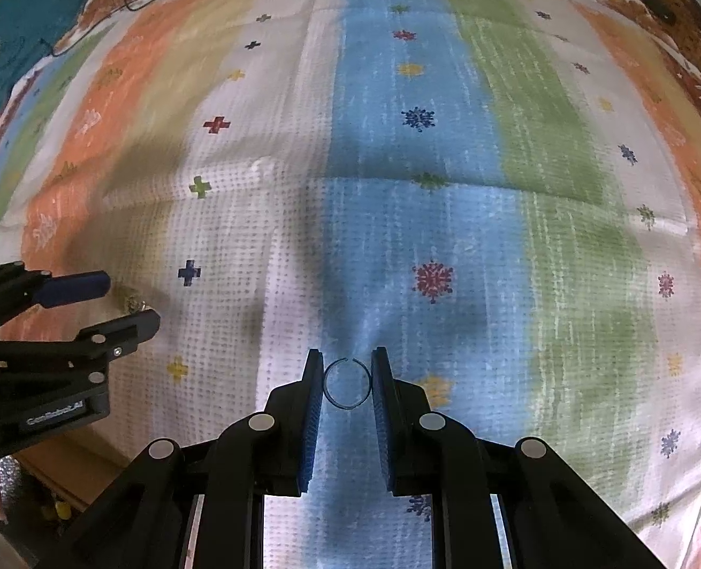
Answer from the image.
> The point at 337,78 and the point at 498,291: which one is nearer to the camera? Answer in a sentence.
The point at 498,291 is in front.
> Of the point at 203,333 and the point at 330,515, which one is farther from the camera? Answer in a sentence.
I think the point at 203,333.
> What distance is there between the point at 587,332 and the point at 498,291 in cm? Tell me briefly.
Straight line: 7 centimeters.
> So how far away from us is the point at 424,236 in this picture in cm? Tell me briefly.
17 centimeters or so.
